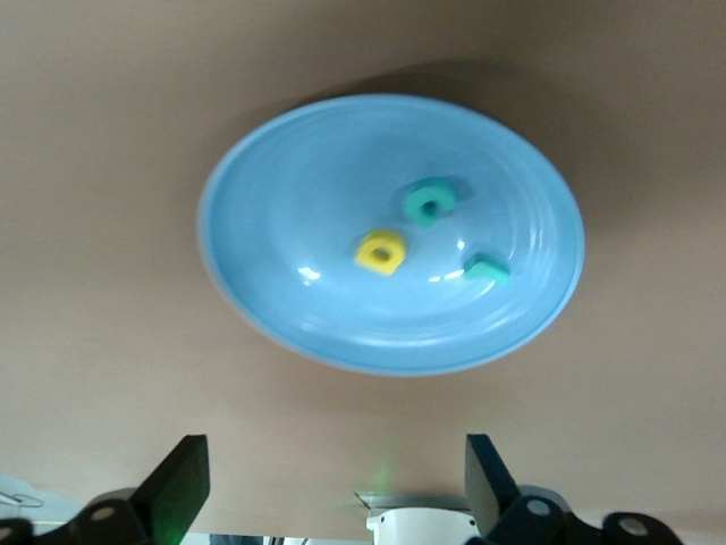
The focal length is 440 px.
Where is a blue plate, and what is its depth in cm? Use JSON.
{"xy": [284, 228], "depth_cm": 24.2}
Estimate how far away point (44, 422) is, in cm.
51.6
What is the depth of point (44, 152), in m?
0.232
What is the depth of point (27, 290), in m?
0.324
